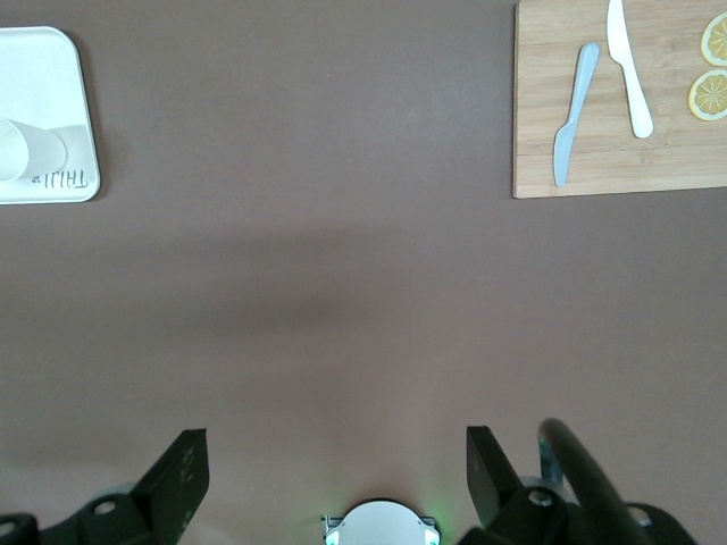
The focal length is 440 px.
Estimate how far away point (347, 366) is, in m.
0.665
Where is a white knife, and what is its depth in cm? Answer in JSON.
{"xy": [628, 67], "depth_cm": 54.4}
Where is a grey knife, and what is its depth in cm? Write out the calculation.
Position in the image: (571, 115)
Opposite edges: (554, 183), (590, 42)
Apparent size = sqrt((590 - 554)^2 + (183 - 42)^2) = 146 px
True size: about 17.4 cm
Distance from the camera = focal length * true size / apparent size = 440 * 17.4 / 146 = 52.4 cm
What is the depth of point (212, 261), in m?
0.632
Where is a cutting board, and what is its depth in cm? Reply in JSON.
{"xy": [591, 148], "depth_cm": 56.6}
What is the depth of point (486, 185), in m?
0.593
